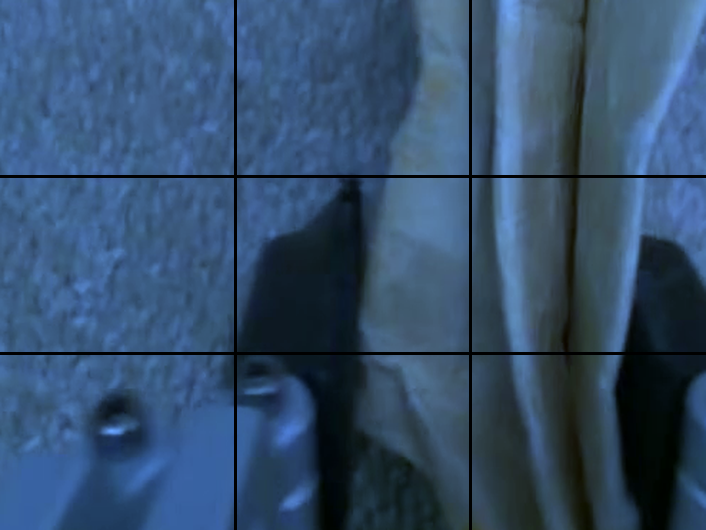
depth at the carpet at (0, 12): 11.9 centimeters
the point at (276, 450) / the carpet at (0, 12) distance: 7.9 centimeters
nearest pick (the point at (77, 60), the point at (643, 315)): the point at (643, 315)
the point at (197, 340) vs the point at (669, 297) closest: the point at (669, 297)
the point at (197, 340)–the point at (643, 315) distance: 7.0 centimeters
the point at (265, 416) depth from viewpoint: 8.0 centimeters
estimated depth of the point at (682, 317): 9.3 centimeters
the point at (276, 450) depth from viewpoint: 8.2 centimeters
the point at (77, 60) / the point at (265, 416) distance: 6.8 centimeters
